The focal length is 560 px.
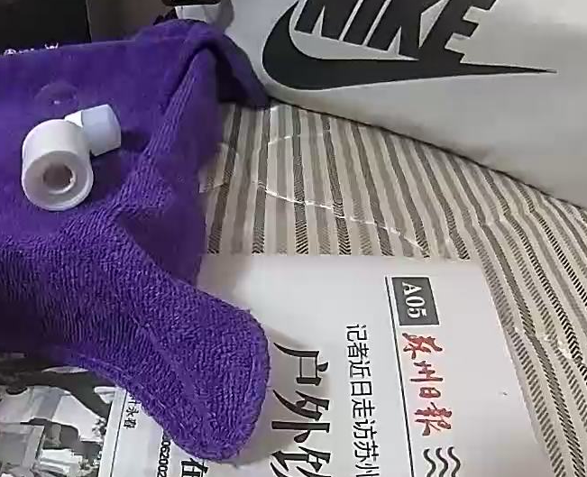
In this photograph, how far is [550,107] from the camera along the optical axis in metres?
0.235

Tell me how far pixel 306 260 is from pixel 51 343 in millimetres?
89

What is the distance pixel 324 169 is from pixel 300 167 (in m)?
0.011

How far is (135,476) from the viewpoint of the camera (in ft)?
0.410

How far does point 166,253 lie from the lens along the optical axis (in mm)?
155

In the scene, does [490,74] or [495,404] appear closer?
[495,404]

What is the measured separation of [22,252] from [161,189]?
0.154 feet

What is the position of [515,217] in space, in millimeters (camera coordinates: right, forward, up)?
(101, 241, 14)

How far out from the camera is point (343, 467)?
5.07 inches

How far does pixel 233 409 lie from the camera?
12.4 cm

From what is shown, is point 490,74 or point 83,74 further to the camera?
point 83,74

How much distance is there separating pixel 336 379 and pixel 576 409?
7.8cm

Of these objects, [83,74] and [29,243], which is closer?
[29,243]

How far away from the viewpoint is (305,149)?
0.274m

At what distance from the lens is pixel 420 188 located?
253 millimetres

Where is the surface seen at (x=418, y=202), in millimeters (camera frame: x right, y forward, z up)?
(55, 243, 17)

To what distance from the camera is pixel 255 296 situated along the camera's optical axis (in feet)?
0.583

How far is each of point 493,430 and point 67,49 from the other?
0.304 meters

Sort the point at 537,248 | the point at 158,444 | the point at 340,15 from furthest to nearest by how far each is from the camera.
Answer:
the point at 340,15 > the point at 537,248 > the point at 158,444

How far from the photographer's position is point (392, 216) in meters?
0.229

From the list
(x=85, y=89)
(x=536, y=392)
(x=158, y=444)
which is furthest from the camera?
(x=85, y=89)

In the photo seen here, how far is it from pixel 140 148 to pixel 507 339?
0.591ft

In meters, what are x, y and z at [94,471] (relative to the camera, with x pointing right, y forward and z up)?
(-0.050, 0.125, -0.058)
